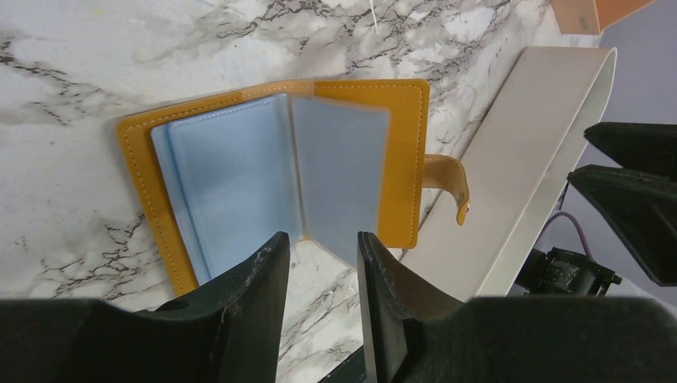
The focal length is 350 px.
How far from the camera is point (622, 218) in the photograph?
188 mm

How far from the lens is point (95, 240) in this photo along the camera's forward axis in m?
0.147

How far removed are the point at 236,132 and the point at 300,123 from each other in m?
0.035

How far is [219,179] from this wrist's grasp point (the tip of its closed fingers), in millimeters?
62

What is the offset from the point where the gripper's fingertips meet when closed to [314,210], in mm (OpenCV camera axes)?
(-10, -10, 60)

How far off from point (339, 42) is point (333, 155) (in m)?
0.070

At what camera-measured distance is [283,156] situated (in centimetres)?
19.4

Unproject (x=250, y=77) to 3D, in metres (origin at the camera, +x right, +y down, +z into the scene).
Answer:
(-0.045, -0.058, 0.170)

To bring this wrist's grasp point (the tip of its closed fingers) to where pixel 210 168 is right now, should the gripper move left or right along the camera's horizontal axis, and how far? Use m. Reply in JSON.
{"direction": "left", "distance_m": 0.055}

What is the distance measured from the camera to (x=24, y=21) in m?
0.111

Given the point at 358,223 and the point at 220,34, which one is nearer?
the point at 220,34

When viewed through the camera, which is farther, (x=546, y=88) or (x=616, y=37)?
(x=616, y=37)

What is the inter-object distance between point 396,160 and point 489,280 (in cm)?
25.8

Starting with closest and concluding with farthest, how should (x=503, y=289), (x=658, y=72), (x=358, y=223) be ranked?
(x=358, y=223) → (x=503, y=289) → (x=658, y=72)

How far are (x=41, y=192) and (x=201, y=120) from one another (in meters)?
0.065

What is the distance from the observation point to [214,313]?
6.4cm

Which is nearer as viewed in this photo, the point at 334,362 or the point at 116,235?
the point at 116,235

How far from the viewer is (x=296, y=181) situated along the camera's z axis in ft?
0.678

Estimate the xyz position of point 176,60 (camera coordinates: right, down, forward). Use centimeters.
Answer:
(-7.0, -5.7, 14.4)

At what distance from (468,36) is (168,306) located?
0.306 metres

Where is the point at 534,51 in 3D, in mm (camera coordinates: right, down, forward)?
(203, -152, 361)

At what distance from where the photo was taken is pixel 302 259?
0.798 feet

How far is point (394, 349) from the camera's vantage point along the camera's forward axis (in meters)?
0.065

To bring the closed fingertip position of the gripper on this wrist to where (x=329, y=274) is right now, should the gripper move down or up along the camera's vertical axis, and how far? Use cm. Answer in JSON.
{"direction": "down", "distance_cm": 4.3}

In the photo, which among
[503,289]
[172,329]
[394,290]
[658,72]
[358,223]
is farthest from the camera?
[658,72]

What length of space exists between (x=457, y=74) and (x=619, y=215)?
0.170m

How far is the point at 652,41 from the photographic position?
555 millimetres
